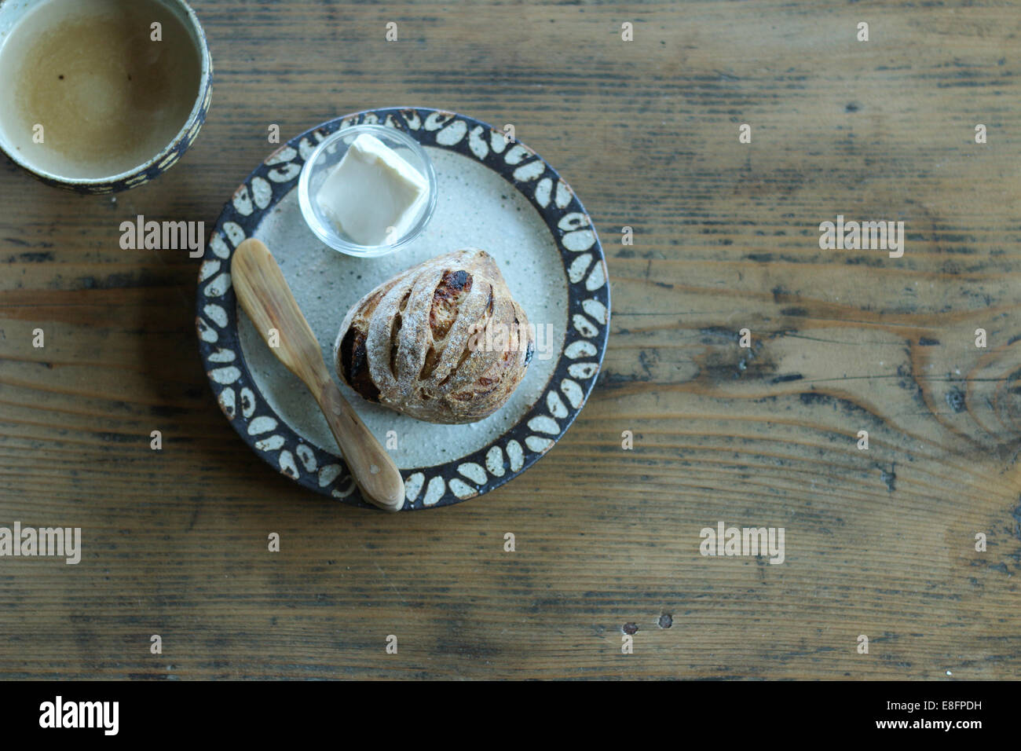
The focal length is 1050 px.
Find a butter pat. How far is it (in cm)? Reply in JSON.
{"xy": [371, 193], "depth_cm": 54.0}
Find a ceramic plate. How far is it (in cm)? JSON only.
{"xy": [334, 280], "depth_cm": 56.3}
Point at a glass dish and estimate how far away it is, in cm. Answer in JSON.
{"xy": [330, 163], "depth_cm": 55.5}
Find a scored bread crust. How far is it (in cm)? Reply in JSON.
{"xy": [438, 339], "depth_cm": 50.1}
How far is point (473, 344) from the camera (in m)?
0.50
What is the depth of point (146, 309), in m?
0.58
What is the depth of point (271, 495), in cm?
57.8
